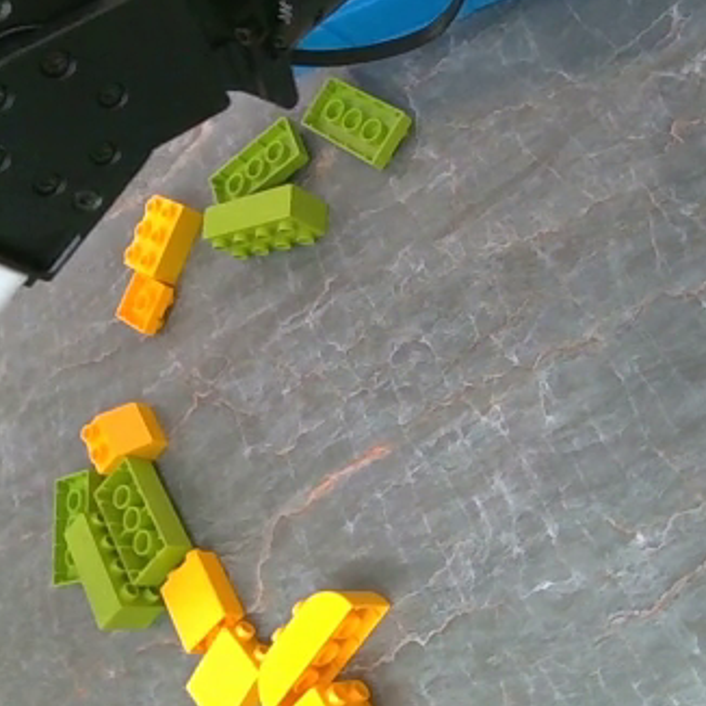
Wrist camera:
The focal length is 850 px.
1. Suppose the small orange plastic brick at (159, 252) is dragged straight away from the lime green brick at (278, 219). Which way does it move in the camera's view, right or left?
left
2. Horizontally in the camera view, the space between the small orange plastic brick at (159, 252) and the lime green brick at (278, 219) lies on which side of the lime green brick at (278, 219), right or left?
left
